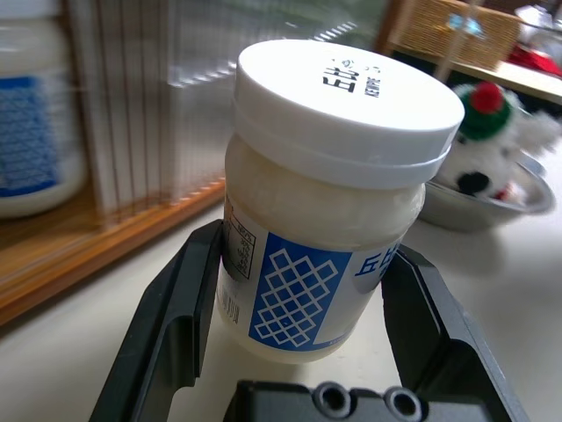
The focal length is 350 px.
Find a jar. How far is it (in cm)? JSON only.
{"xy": [326, 202], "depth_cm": 7.3}
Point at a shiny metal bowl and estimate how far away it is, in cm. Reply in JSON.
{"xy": [492, 200], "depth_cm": 22.8}
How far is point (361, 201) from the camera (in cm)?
7.3
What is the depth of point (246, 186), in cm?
8.0
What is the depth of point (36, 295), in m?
0.132
